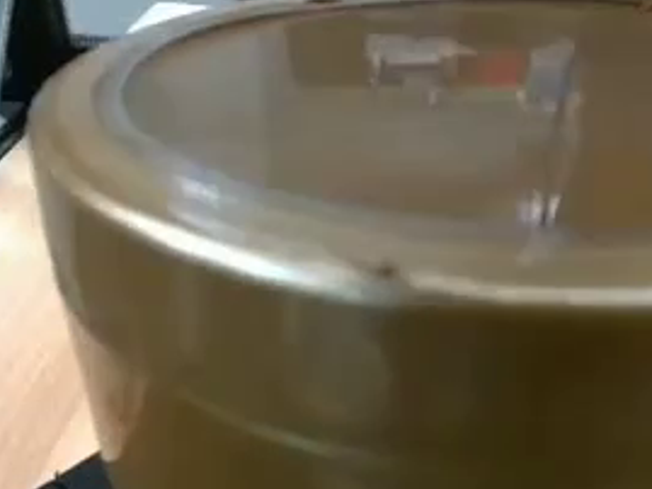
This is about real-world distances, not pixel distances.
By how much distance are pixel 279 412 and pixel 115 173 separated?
20 mm

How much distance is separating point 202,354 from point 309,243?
1.1 centimetres

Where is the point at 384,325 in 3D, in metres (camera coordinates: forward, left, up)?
(0.043, -0.003, -0.004)

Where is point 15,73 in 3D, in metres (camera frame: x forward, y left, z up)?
(0.518, 0.200, 0.110)

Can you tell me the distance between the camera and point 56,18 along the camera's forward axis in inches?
20.48

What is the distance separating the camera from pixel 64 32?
1.734 ft

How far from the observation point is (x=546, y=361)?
1.64 inches

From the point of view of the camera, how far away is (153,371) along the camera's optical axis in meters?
0.053

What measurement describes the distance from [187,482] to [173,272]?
0.017m

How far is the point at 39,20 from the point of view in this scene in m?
0.513

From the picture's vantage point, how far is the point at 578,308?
4.1 cm

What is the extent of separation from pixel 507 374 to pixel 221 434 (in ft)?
0.065

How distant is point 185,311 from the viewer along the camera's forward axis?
0.048 meters

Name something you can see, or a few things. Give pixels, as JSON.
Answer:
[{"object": "shiny gold lid", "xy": [558, 156]}]

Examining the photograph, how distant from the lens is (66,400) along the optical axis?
343 millimetres
